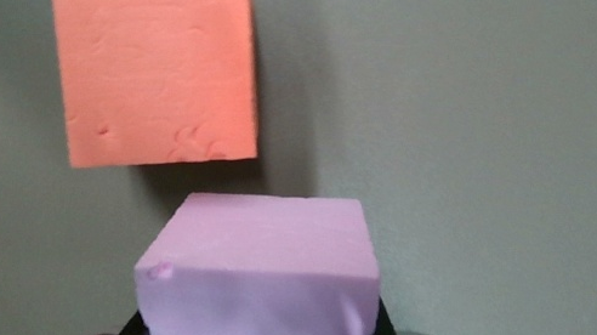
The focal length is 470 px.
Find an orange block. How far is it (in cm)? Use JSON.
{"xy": [157, 51], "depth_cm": 15.0}
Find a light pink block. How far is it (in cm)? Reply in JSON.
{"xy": [260, 287], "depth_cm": 11.6}
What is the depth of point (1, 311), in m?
0.22
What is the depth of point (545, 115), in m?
0.22
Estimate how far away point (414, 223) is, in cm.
22.9
